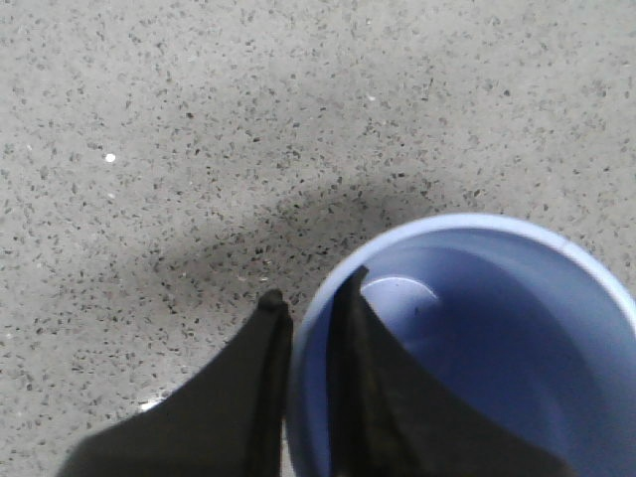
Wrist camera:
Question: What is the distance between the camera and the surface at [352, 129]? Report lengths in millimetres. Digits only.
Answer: 213

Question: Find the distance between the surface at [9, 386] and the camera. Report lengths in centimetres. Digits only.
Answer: 19.4

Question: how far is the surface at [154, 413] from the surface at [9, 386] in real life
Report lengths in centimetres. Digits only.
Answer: 16.9

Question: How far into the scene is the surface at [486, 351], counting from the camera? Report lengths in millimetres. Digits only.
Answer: 157

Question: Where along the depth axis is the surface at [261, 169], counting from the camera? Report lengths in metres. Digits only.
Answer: 0.209

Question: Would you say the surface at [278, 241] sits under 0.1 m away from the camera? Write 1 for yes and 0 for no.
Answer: 0

